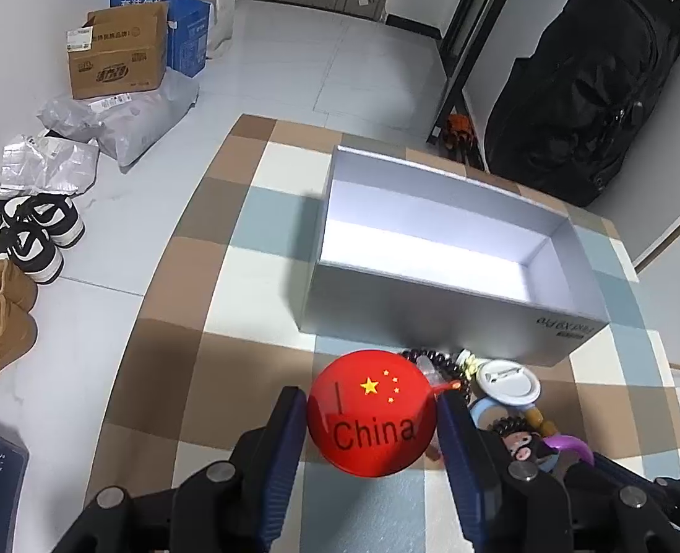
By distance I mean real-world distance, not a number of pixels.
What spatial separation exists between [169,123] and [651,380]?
1.140 m

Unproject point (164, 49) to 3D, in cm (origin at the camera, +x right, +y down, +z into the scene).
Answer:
(-50.0, -64.1, 84.9)

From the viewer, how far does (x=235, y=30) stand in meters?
1.514

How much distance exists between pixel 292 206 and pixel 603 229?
0.351 metres

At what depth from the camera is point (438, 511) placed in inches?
6.47

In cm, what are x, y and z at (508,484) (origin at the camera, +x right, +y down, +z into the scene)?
(3.6, 4.4, 6.7)

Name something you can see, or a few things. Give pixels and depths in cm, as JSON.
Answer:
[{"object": "black bag", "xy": [587, 102], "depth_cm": 40.9}]

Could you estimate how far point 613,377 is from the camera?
0.789ft

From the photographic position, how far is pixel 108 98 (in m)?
0.800

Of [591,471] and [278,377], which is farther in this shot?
[278,377]

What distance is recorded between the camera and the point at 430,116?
1300mm

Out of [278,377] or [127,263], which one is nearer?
[278,377]

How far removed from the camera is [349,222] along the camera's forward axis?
271mm

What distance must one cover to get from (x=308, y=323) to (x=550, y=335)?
0.143 metres

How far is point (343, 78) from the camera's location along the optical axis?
1.352m

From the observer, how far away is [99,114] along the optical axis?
76.8 centimetres

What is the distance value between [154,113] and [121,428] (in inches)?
36.71

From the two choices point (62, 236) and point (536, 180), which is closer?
point (536, 180)
